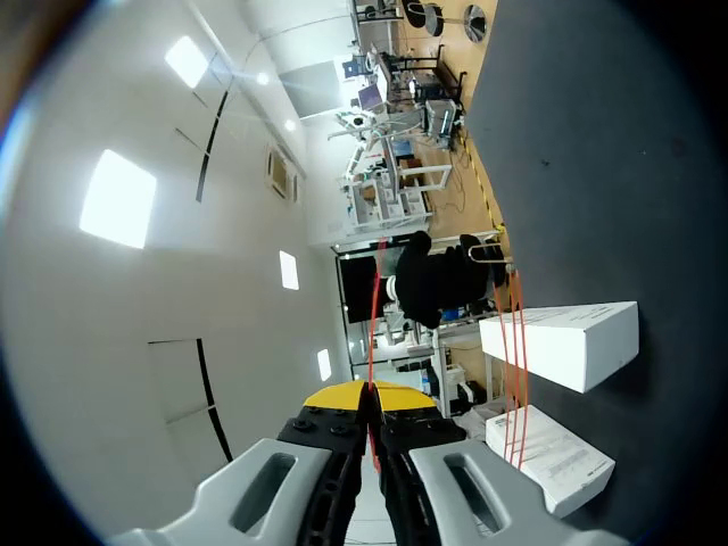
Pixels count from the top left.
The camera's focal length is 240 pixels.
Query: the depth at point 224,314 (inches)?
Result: It's about 79.6 inches away.
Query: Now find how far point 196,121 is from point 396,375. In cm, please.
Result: That's roughly 578.9 centimetres.
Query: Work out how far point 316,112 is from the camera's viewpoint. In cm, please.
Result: Point 316,112 sits about 456.1 centimetres away.
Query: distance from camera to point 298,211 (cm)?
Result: I'd estimate 449.9 centimetres.
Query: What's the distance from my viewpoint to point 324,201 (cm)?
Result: About 490.7 centimetres from the camera.
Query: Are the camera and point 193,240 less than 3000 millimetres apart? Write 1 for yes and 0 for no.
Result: 1
